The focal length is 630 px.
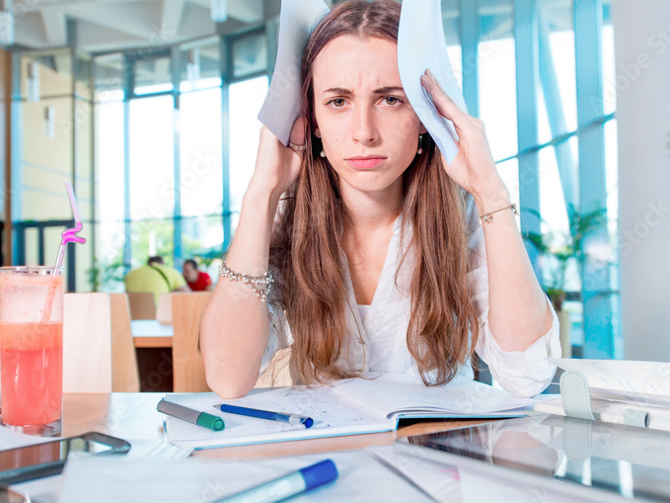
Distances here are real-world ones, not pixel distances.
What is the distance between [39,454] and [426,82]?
2.81ft

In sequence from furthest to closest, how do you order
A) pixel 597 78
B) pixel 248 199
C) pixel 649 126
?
pixel 597 78 > pixel 649 126 > pixel 248 199

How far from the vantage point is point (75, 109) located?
470 inches

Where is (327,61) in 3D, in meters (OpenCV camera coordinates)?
(-0.01, -0.37, 1.24)

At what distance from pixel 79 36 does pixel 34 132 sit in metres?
1.91

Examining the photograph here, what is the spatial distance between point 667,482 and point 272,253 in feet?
3.59

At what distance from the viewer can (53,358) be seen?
845 mm

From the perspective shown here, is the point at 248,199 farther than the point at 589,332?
No

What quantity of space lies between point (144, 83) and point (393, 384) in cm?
1136

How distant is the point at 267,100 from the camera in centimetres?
120

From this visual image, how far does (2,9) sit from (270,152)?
6604mm

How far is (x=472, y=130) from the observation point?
1197mm

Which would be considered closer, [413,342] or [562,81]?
[413,342]

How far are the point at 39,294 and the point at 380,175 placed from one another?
632mm

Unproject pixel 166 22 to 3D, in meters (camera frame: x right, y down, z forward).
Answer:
(-2.76, -3.77, 10.57)

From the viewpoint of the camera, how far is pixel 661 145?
396 centimetres

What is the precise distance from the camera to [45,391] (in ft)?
2.73

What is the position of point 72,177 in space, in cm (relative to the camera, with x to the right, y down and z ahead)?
(-484, -137, 1204)

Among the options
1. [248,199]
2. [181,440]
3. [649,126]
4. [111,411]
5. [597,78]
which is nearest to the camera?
[181,440]

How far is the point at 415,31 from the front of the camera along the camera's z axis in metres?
1.04

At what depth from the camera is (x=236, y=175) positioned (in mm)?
10122

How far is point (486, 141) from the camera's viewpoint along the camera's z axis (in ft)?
4.00
